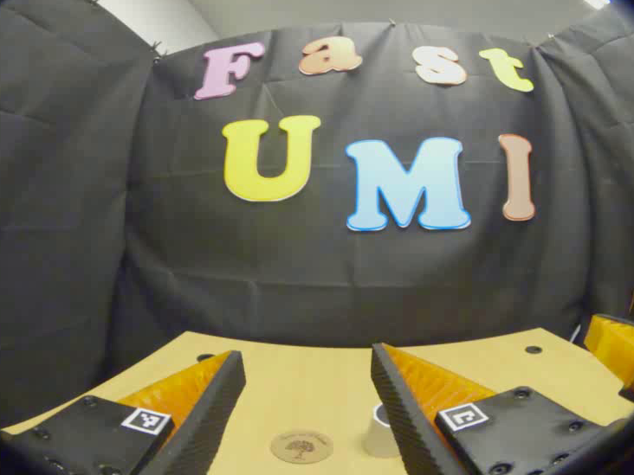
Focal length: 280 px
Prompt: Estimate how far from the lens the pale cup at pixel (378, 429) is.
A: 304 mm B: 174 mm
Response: A

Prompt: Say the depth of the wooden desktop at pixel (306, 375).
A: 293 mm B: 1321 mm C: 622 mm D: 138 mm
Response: C

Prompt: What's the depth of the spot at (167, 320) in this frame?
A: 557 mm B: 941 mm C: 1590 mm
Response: B

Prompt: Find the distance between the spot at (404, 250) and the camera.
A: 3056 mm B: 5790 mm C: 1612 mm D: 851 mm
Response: D

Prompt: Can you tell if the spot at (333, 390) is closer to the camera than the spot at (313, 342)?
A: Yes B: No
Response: A

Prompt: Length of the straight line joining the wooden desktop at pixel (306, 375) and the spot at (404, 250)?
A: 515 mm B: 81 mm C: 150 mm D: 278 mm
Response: A

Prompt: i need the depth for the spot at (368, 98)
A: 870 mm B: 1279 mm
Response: A

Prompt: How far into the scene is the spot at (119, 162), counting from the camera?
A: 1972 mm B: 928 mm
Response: B

